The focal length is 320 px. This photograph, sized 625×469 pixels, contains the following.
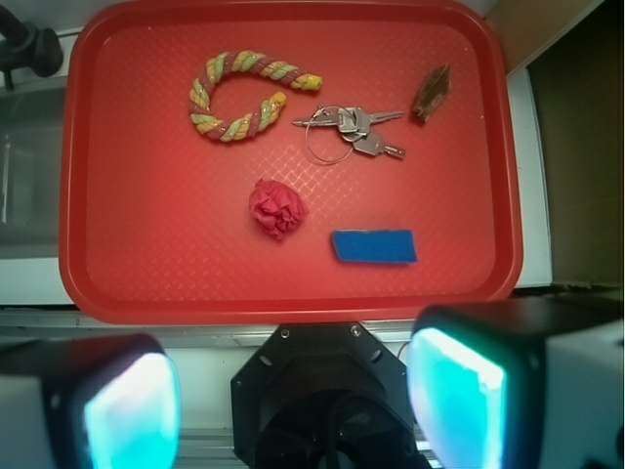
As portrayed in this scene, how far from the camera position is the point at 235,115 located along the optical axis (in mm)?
292

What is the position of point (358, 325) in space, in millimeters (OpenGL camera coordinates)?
(53, -74, -273)

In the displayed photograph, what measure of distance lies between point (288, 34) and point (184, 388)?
341 mm

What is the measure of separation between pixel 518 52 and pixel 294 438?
14.63 inches

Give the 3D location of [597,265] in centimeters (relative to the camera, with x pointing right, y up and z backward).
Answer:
(25.7, -2.2, -25.2)

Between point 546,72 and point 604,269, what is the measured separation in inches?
7.57

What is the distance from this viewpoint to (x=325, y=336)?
269mm

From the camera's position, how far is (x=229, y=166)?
290mm

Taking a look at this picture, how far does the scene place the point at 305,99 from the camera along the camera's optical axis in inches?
11.61

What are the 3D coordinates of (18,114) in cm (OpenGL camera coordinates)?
(-27.8, 12.4, -29.3)

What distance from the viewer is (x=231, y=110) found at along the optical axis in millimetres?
292

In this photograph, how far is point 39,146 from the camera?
0.292m

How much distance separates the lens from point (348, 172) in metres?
0.292

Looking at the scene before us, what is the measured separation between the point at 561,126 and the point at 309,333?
301 mm

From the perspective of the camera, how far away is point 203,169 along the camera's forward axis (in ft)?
0.950

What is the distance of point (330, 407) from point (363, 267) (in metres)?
0.127

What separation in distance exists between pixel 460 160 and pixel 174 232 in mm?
272

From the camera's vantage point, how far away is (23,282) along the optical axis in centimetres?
28.4
